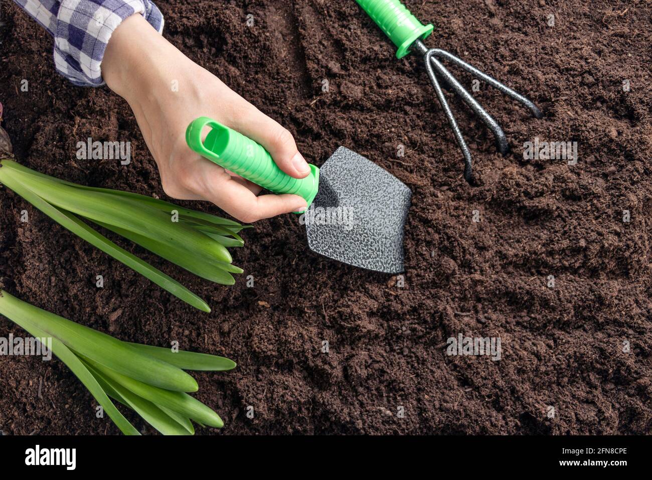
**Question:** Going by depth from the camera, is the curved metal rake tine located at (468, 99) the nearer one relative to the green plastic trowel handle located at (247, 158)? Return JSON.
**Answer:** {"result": false}

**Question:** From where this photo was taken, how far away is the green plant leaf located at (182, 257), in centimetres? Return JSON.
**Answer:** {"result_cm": 53.4}

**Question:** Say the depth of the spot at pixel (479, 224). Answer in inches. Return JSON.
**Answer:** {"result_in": 22.3}

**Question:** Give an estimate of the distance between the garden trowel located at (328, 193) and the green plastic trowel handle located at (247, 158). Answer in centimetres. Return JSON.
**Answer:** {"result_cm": 13.2}

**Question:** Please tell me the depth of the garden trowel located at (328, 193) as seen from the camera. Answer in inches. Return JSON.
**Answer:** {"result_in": 21.9}

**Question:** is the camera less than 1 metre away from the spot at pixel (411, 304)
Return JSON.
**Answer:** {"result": true}

